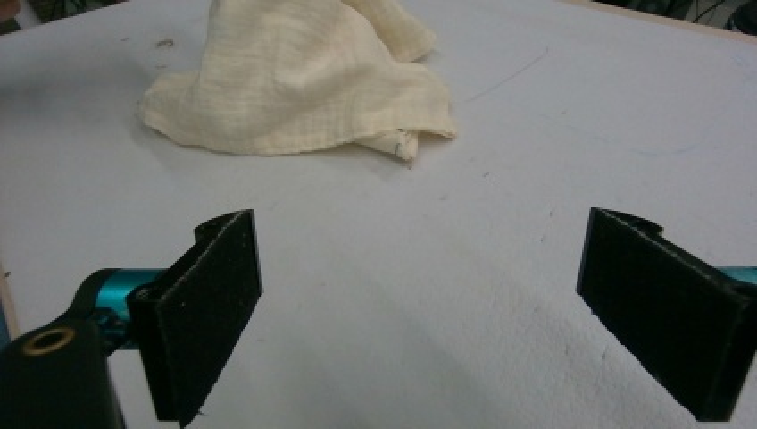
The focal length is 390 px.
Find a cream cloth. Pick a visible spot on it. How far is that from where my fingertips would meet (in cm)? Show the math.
Where the fingertips would meet: pixel (408, 236), depth ≈ 11.2 cm
Cream cloth: pixel (307, 83), depth ≈ 23.0 cm
Ahead = object depth - fingertip depth = 23.0 - 11.2 = 11.8 cm
Right of the fingertips ≈ -5.0 cm
Down from the fingertips ≈ -8.4 cm
Straight-line distance = sqrt(ahead^2 + right^2 + down^2) = sqrt(11.8^2 + (-5.0)^2 + (-8.4)^2) = 15.3 cm
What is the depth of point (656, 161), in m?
0.222
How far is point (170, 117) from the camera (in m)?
0.261
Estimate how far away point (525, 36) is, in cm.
35.0
